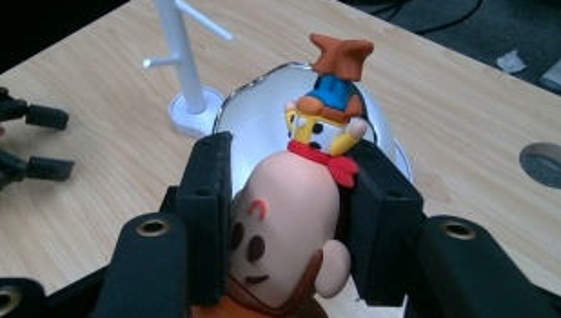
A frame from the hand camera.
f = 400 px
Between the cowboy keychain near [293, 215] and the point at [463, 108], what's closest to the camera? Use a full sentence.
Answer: Depth-wise, of the cowboy keychain near [293, 215] and the point at [463, 108], the nearer is the cowboy keychain near [293, 215].
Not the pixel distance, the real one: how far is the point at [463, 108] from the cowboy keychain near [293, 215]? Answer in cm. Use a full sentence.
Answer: In the real scene, the point at [463, 108] and the cowboy keychain near [293, 215] are separated by 36.9 cm, point to point.
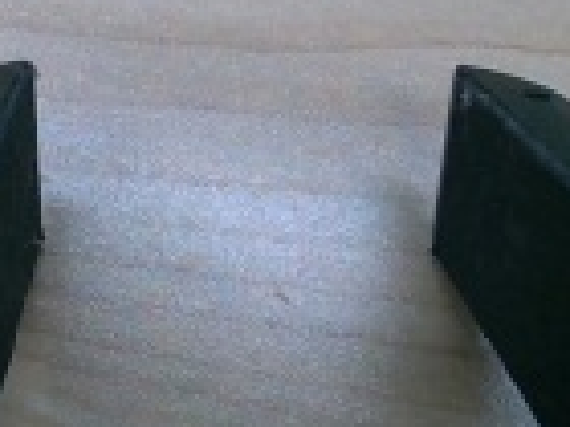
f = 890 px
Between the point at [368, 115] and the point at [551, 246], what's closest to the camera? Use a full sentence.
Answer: Depth-wise, of the point at [368, 115] and the point at [551, 246], the nearer is the point at [551, 246].
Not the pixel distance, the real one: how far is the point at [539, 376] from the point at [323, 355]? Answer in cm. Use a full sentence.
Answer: In the real scene, the point at [539, 376] and the point at [323, 355] are separated by 3.0 cm, point to point.
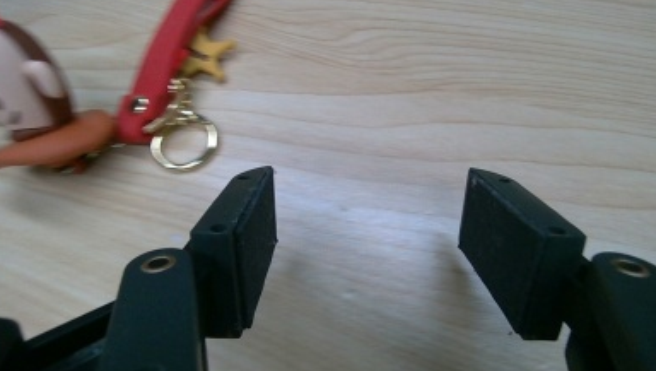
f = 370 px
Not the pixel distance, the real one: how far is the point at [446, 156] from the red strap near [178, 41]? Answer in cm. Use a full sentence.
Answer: In the real scene, the point at [446, 156] and the red strap near [178, 41] are separated by 11.0 cm, point to point.
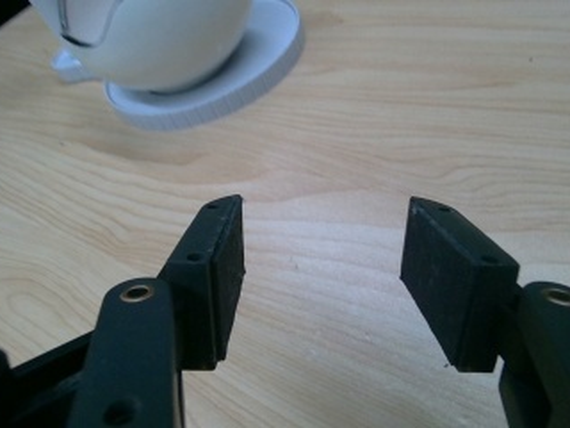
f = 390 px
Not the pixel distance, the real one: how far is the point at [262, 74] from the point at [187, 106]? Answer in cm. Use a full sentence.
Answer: In the real scene, the point at [262, 74] and the point at [187, 106] are separated by 5.5 cm, point to point.
